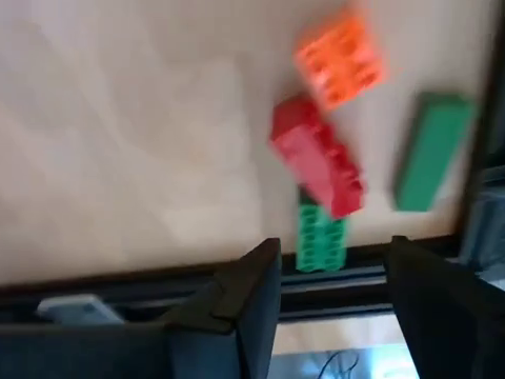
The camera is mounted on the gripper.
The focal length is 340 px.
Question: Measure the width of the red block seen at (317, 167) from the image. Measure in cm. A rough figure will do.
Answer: 3cm

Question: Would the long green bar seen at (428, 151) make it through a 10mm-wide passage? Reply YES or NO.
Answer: NO

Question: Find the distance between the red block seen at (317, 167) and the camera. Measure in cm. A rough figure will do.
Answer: 17cm

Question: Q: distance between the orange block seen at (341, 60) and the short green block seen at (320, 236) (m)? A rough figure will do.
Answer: 0.12m

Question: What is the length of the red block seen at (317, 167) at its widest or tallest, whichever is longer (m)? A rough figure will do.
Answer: 0.07m

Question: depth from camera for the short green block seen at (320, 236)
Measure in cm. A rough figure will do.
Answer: 22cm

